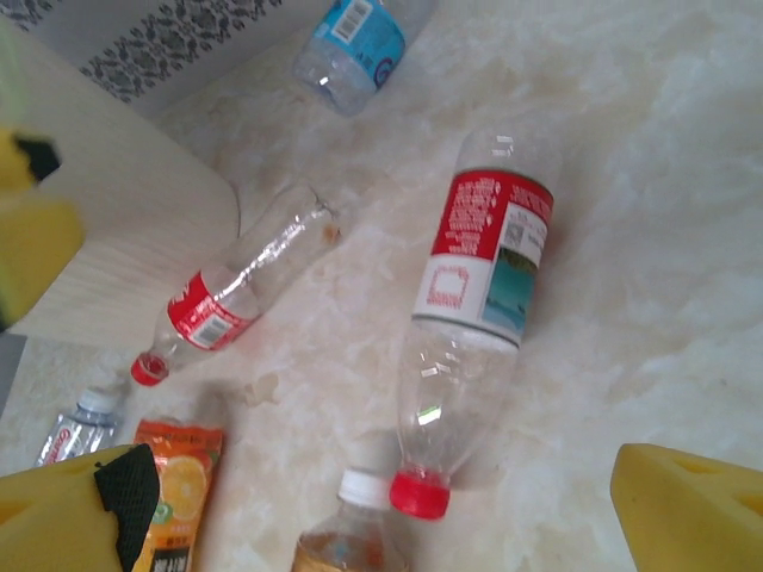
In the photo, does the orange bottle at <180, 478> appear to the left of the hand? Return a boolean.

True

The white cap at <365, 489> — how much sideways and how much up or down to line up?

Left 0.4 inches / down 5.5 inches.

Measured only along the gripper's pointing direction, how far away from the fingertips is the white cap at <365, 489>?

4.6 inches.

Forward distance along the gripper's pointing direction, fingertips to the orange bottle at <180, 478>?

7.1 inches.

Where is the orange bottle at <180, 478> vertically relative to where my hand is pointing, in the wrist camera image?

Down 7.9 inches.

